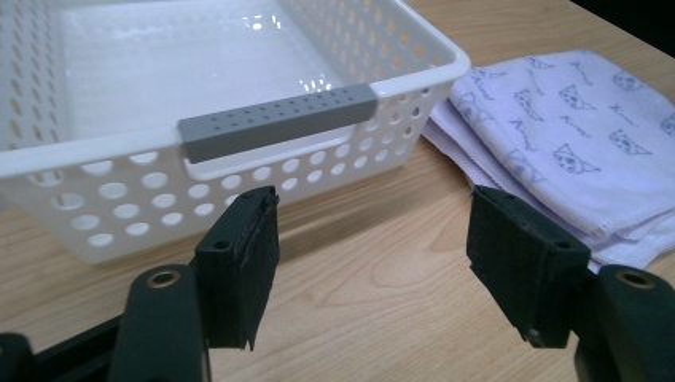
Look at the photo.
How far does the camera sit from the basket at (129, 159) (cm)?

12.4 cm, roughly.

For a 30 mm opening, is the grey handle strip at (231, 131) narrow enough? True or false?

True.

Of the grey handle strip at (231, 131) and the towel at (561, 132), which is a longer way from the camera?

I think the towel.

